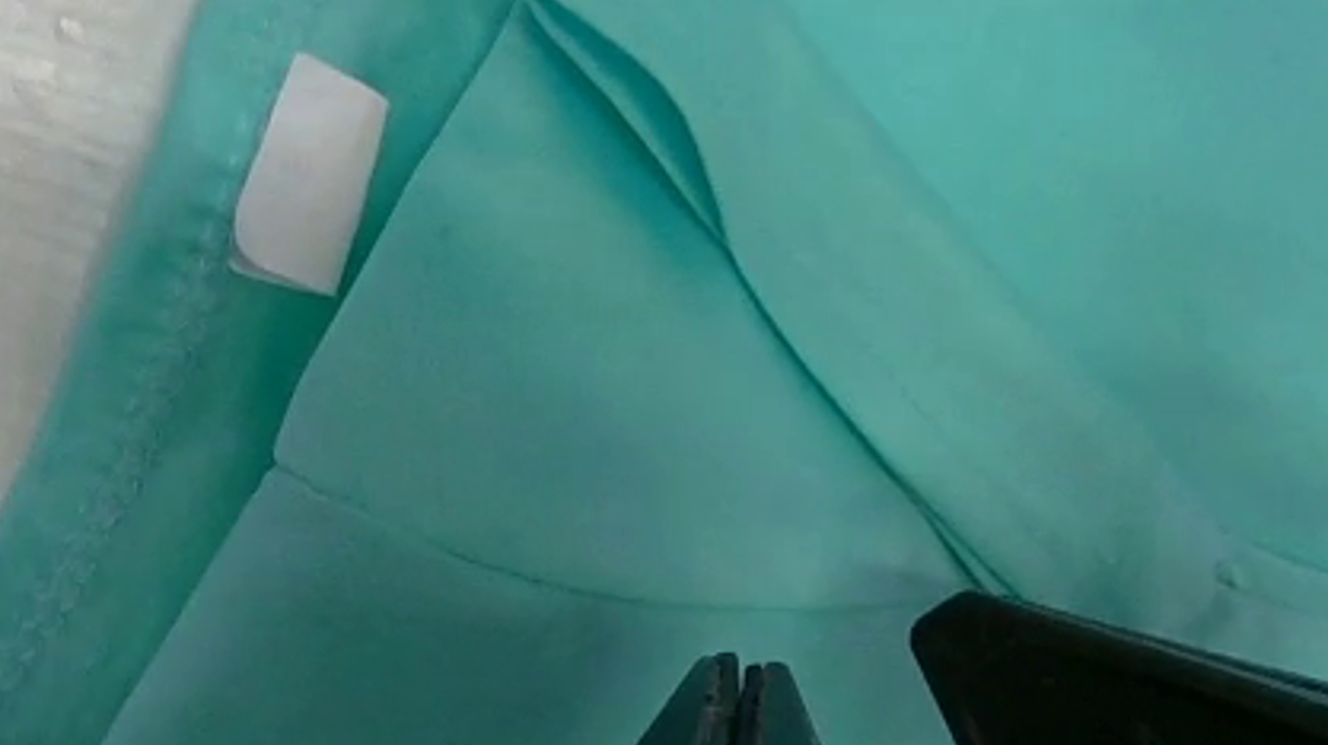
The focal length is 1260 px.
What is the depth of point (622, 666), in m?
0.192
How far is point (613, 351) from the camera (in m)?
0.186
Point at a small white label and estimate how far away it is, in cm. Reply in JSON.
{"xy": [313, 160], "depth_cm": 15.3}
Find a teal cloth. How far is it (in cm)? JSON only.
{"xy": [1227, 208], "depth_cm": 25.9}
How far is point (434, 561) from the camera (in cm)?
17.4
